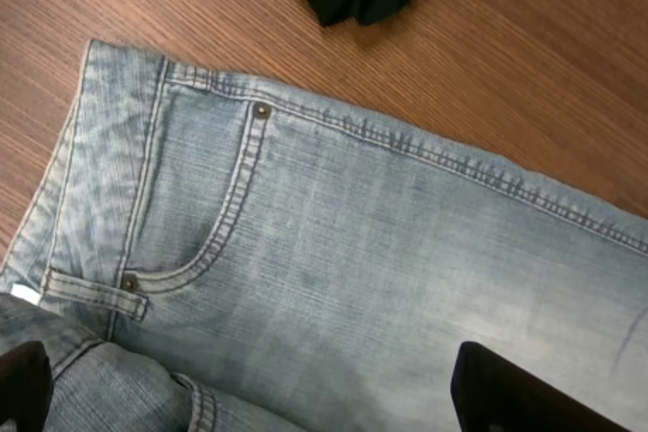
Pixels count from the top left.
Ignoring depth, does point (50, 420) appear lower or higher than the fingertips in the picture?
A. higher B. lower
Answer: B. lower
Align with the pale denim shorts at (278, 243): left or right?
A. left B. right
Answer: B. right
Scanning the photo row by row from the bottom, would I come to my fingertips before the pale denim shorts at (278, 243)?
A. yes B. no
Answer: A. yes
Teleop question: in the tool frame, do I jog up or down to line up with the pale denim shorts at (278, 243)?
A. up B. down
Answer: B. down
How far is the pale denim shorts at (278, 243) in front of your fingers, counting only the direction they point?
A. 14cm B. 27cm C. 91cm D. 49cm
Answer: A. 14cm
